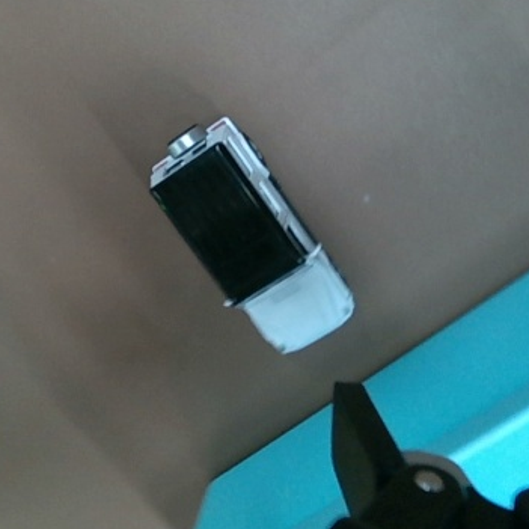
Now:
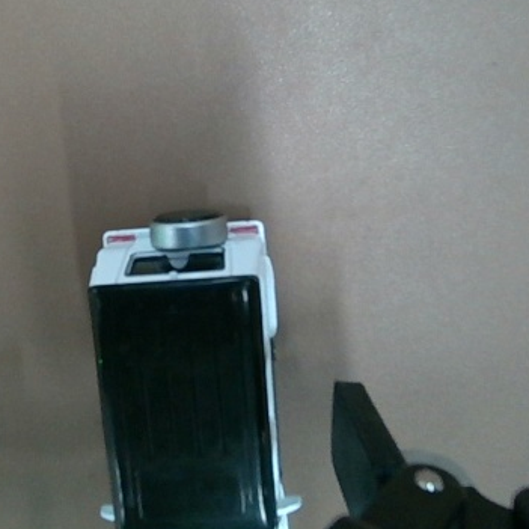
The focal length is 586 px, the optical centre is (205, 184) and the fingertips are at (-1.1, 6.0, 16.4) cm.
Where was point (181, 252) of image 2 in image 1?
[186, 153]
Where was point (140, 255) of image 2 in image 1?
[169, 166]
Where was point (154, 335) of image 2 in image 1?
[189, 196]
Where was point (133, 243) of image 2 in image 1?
[165, 164]
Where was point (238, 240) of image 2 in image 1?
[213, 131]
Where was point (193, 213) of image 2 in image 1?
[189, 132]
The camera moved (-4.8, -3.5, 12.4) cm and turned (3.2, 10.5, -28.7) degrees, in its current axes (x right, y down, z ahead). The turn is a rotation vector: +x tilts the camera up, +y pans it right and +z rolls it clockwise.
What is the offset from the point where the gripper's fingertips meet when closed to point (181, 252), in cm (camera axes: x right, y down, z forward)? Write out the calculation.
In image 1: (186, 153)
Lens distortion: small
Without the rotation = (186, 153) rotated by (-3.2, -10.5, 28.7) degrees = (91, 152)
Parallax in y = 152 − 252 = -100 px
Pixels from centre = 152 − 184 = -32 px
Depth = (focal length × move down − pixels from centre × move ahead) / parallax = (586 × (-3.5) − (-32) × 12.4) / (-100) = (-2051 − (-396.8)) / (-100) = -1654.2 / (-100) = 16.5 cm
Right of the camera = (x − centre x) × depth / focal length = (181 − 205) × 16.5 / 586 = -0.7 cm
Down from the camera = (y − centre y) × depth / focal length = (252 − 184) × 16.5 / 586 = 1.9 cm
Offset = (right, down, depth) − fingertips = (-0.7, 1.9, 16.5) − (-1.1, 6.0, 16.4) = (0.4, -4.1, 0.1) cm
If I closed now, would that point be between the fingertips? no
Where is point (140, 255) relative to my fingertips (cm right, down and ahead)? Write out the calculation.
In image 1: (169, 166)
Lens distortion: small
Without the rotation = (169, 166) rotated by (-3.2, -10.5, 28.7) degrees = (69, 155)
Parallax in y = 155 − 255 = -100 px
Pixels from centre = 155 − 184 = -29 px
Depth = (focal length × move down − pixels from centre × move ahead) / parallax = (586 × (-3.5) − (-29) × 12.4) / (-100) = (-2051 − (-359.6)) / (-100) = -1691.4 / (-100) = 16.9 cm
Right of the camera = (x − centre x) × depth / focal length = (140 − 205) × 16.9 / 586 = -1.9 cm
Down from the camera = (y − centre y) × depth / focal length = (255 − 184) × 16.9 / 586 = 2.0 cm
Offset = (right, down, depth) − fingertips = (-1.9, 2.0, 16.9) − (-1.1, 6.0, 16.4) = (-0.8, -4.0, 0.5) cm
If I closed now, would that point be between the fingertips? no
